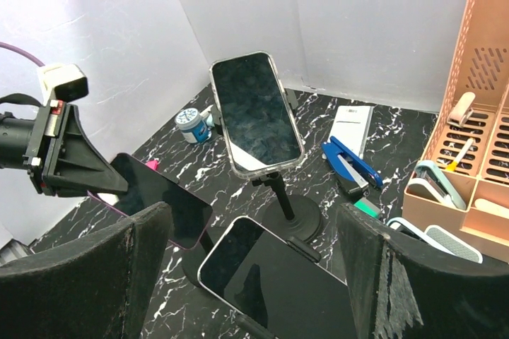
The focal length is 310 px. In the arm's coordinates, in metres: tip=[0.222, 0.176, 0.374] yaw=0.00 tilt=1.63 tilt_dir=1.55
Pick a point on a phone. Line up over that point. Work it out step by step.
Phone: pixel (276, 287)
Spot straight below the gripper: (308, 314)
Gap right in the picture ~ -0.023 m
Gap up in the picture ~ 0.019 m
Picture right, in the arm's axes = (cos(yaw), sin(yaw)) = (cos(0.00), sin(0.00)) = (1.000, 0.000)
Picture up, in the arm's axes = (-sin(yaw), cos(yaw)) = (0.000, 1.000)
Move = gap right * picture right + gap up * picture up = -0.023 * (1.000, 0.000) + 0.019 * (0.000, 1.000) = (-0.023, 0.019) m
Goal = tip + move = (0.222, 0.176) + (-0.023, 0.019) = (0.199, 0.195) m
Distance to move = sqrt((-0.023)**2 + 0.019**2) = 0.030 m
Lined up before the move (within 0.02 m)? 0.030 >= 0.02, so no
